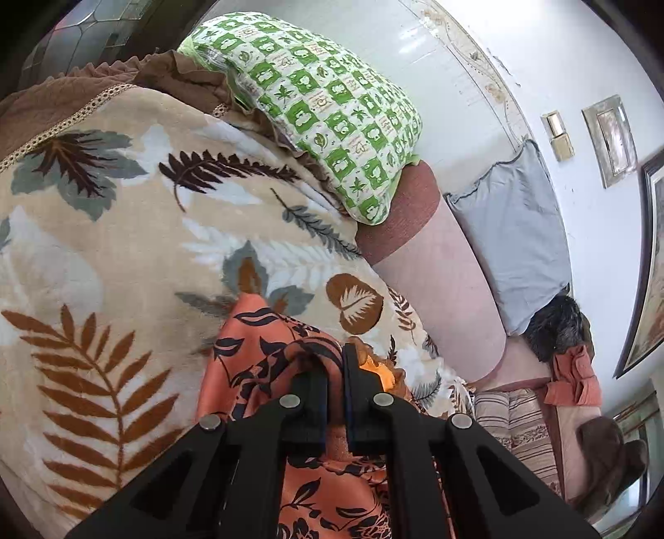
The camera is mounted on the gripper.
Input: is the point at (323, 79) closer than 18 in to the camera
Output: yep
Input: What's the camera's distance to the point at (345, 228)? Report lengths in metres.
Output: around 0.464 m
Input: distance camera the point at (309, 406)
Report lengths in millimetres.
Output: around 77 mm
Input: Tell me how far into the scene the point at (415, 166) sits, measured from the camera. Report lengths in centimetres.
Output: around 58.1 cm
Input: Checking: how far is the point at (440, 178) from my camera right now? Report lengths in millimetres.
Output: around 677 mm
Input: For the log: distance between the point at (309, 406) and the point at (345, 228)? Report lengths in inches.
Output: around 16.3 in
